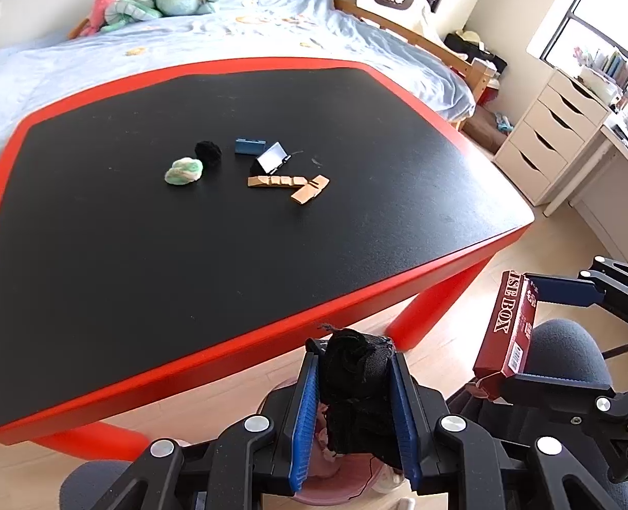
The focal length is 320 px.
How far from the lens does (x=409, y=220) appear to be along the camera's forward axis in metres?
0.31

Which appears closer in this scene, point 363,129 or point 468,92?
point 363,129

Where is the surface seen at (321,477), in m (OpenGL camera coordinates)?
(0.001, -0.427, -0.503)

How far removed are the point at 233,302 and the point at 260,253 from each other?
0.160ft

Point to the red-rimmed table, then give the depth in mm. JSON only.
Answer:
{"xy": [228, 299], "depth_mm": 227}

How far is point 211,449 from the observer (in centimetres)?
6.9

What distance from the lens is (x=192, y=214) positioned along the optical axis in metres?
0.27

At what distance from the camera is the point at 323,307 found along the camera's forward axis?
0.24 metres

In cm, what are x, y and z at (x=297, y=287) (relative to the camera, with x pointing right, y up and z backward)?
(-1.3, -2.5, -24.4)

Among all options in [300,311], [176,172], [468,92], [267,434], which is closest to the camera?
[267,434]

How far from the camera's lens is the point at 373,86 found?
0.53m

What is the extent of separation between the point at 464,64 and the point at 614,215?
1.44 meters

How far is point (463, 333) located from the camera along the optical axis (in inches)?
31.63

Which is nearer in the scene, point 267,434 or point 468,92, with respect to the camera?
point 267,434

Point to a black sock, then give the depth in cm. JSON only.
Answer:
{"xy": [356, 392], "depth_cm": 10.3}

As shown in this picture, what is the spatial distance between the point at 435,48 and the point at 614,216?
1522 millimetres

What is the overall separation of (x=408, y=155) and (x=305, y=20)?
1149 millimetres

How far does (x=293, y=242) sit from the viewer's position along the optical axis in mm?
269

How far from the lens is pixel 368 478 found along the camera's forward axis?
0.38 m
